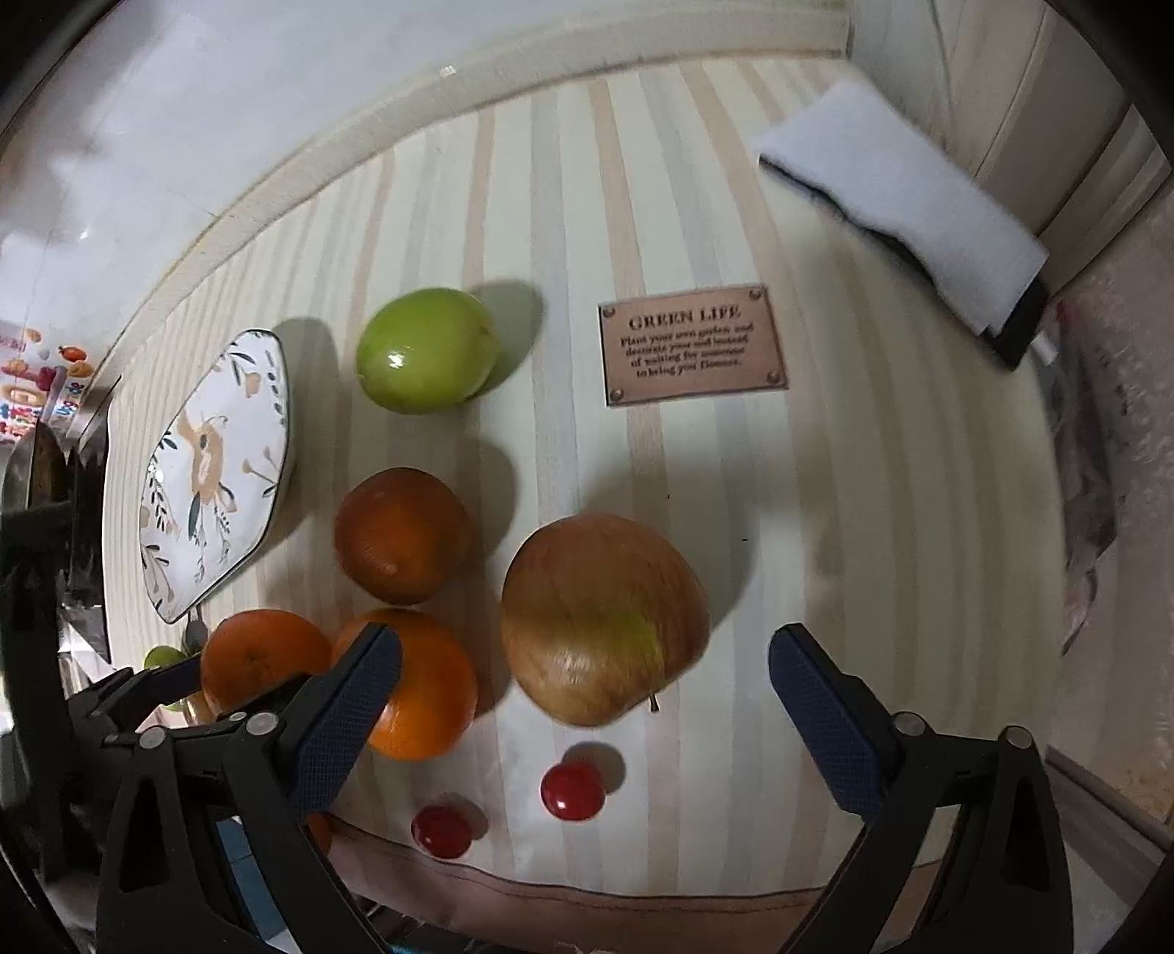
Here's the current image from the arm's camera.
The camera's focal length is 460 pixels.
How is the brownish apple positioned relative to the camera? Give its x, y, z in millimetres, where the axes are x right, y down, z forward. (5, 30, 114)
